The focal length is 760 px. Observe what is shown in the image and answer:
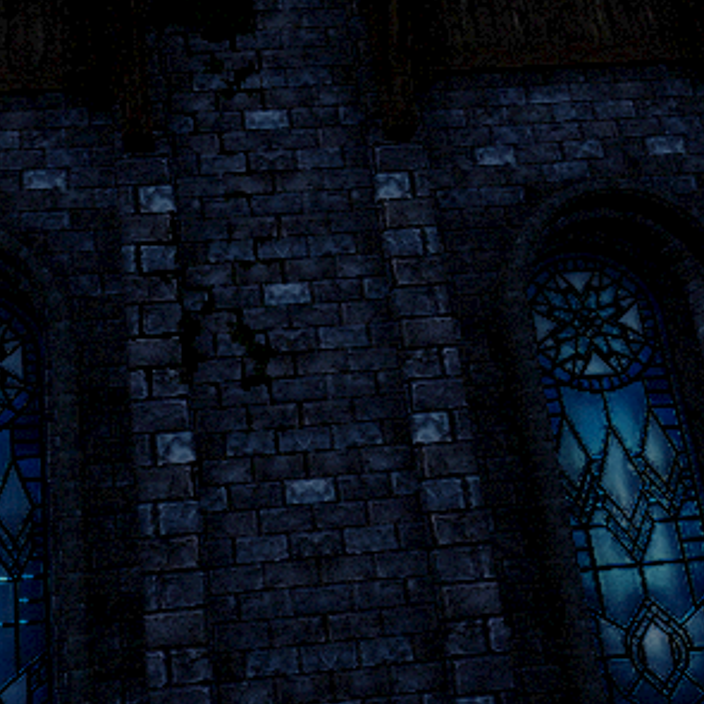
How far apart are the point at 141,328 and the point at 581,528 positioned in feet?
12.0

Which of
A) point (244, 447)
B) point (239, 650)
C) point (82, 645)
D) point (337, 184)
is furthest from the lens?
point (337, 184)

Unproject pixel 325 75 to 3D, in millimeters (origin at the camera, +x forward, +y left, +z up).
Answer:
(6516, 259, 2235)

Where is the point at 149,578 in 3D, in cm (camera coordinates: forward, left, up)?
(485, 136, -152)

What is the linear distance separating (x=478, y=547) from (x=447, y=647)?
2.34 ft

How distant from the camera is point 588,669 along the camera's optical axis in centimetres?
502

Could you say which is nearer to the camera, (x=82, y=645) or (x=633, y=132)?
(x=82, y=645)

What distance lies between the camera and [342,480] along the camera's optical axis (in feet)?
17.7

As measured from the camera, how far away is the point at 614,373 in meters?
6.55

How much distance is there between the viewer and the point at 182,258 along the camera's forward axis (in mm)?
5737

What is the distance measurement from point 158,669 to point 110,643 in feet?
1.21

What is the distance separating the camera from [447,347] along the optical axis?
583cm

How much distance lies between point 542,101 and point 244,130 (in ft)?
8.14

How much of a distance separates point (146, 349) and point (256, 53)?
272 cm

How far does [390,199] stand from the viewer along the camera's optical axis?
20.2 ft

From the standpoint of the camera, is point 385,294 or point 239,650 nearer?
point 239,650

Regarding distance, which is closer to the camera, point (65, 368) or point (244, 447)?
point (65, 368)

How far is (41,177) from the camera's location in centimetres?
574

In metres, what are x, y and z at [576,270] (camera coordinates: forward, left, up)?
(6.80, -1.81, 0.64)

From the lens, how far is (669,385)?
21.7 feet

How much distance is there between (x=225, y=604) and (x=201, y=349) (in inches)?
72.2

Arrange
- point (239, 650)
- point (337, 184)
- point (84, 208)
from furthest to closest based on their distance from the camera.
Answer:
point (337, 184) > point (84, 208) > point (239, 650)

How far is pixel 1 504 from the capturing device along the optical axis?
5238 mm
